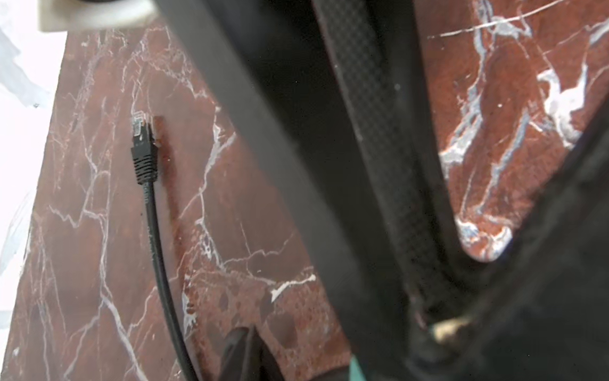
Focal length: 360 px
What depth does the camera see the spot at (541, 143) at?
It's about 4.5 inches away.

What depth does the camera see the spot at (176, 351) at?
It's about 8.0 inches away.

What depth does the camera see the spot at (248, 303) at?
It's about 7.2 inches away.

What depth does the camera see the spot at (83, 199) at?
It's about 11.0 inches away.

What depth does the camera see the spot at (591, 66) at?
It's about 4.2 inches away.

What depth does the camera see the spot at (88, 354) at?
It's about 10.4 inches away.

